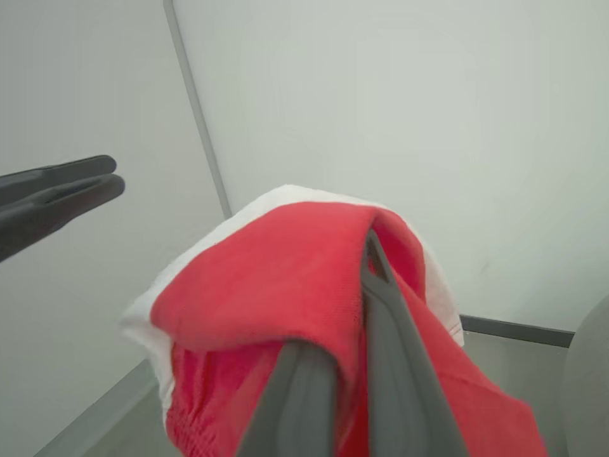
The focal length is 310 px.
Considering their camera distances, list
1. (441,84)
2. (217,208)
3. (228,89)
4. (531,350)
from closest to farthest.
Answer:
(441,84) < (531,350) < (228,89) < (217,208)

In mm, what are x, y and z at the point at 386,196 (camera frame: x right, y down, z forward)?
(196, -76, 743)

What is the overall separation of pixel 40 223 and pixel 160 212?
75.7 cm

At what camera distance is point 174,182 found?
87.3 centimetres

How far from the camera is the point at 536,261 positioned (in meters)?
0.63

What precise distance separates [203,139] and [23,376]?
671 millimetres

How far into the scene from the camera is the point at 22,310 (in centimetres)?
61.2

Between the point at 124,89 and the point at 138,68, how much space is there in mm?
71

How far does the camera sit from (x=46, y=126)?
631 mm

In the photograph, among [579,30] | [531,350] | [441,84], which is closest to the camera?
[579,30]

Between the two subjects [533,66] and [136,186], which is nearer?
[533,66]

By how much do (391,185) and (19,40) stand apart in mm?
768

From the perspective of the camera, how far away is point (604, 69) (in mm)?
443

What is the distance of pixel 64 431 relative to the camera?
0.68 meters

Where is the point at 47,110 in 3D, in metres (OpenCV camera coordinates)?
(-0.489, -0.224, 0.630)

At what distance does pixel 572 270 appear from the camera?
0.60m

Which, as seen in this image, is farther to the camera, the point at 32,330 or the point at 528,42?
the point at 32,330

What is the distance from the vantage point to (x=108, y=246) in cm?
73.2

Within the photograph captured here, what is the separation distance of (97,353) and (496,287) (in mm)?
906

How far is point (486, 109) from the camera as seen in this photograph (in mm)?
560

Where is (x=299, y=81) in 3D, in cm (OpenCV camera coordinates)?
(-1.1, -34.2, 73.7)

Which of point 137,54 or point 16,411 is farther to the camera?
point 137,54

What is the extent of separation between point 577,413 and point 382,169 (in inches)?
21.60
